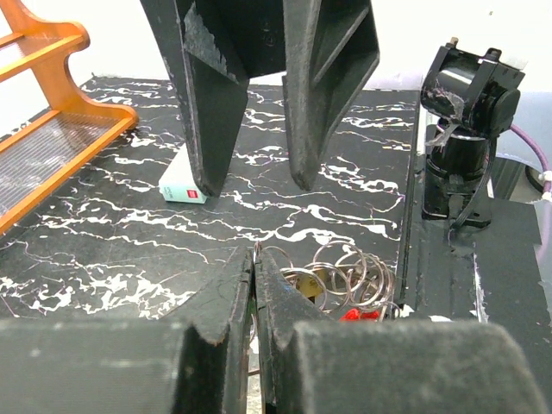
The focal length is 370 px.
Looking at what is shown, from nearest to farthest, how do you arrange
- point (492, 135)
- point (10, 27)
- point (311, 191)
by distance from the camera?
point (492, 135)
point (311, 191)
point (10, 27)

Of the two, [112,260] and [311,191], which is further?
[311,191]

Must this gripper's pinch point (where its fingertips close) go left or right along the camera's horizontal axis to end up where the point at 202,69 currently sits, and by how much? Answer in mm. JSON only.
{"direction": "left", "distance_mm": 20}

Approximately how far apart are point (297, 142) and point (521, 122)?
0.566 meters

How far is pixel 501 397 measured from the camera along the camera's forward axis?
30mm

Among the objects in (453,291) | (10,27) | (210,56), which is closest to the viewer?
(210,56)

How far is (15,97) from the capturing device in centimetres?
66.7

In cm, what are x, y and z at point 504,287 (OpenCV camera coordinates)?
(21.0, 7.4, 34.9)

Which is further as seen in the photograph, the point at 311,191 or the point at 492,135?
the point at 311,191

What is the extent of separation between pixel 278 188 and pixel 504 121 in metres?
0.259

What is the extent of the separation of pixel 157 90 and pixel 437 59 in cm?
55.0

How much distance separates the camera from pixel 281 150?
550 mm

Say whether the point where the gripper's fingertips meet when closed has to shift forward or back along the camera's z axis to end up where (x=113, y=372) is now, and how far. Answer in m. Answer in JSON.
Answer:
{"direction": "back", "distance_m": 0.119}

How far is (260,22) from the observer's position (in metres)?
0.171

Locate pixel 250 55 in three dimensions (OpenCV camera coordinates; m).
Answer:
(-0.013, -0.075, 0.185)

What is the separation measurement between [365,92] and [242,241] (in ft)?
1.313

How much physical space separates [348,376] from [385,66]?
743 mm

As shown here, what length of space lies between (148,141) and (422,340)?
62.1 cm

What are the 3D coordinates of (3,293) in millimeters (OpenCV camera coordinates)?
(-292, 93, 382)

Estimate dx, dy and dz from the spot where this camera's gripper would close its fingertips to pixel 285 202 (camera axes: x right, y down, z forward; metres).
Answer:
(0.020, -0.025, 0.314)

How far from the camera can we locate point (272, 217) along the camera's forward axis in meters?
0.443

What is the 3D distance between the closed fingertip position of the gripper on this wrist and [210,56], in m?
0.085

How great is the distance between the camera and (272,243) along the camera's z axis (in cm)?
41.2

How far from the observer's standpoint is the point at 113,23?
78.9 centimetres

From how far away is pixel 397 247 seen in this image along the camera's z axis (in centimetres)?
39.7

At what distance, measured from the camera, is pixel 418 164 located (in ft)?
1.644

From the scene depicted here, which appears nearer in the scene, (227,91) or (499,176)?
(227,91)
